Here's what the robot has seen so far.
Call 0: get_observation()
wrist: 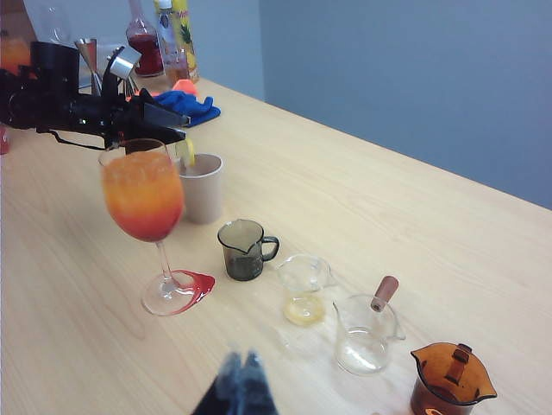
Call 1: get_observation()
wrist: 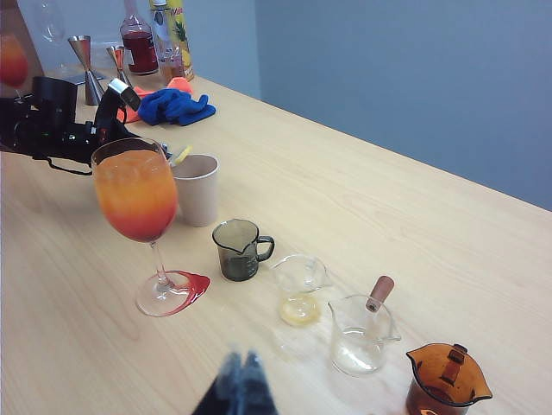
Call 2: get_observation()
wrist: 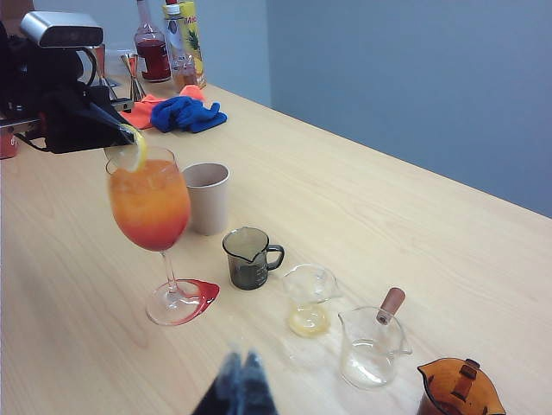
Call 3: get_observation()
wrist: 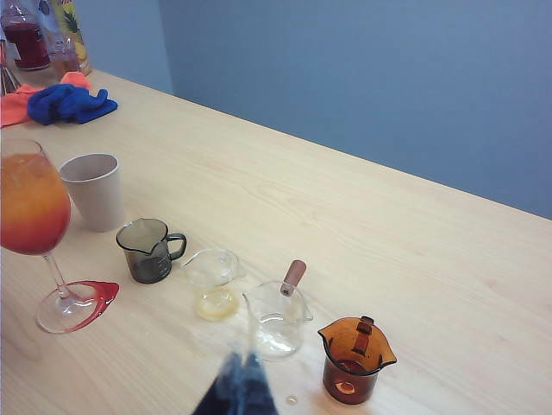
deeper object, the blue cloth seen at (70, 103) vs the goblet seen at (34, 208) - the blue cloth
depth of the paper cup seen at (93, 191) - 52.2 cm
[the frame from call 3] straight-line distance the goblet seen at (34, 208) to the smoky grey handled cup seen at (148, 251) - 14.4 cm
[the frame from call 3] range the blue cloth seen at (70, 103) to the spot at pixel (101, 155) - 35.1 cm
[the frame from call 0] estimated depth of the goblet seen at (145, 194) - 38.1 cm
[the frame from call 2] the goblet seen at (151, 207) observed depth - 38.1 cm
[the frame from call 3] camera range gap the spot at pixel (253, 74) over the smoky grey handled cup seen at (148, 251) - 156.4 cm
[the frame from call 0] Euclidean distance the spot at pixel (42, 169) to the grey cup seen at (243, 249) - 52.8 cm
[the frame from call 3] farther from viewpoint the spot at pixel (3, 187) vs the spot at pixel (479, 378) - the spot at pixel (479, 378)
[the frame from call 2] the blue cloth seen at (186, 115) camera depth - 90.1 cm
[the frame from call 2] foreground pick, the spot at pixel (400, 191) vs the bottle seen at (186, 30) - the spot at pixel (400, 191)
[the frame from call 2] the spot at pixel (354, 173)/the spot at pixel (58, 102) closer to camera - the spot at pixel (58, 102)
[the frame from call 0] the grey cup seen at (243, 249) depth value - 49.3 cm
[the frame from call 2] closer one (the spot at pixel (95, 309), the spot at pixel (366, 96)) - the spot at pixel (95, 309)
